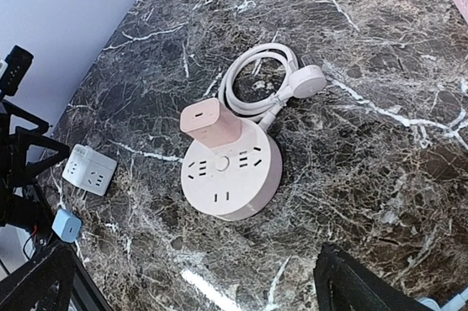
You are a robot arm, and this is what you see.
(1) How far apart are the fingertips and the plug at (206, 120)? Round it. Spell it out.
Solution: Seven inches
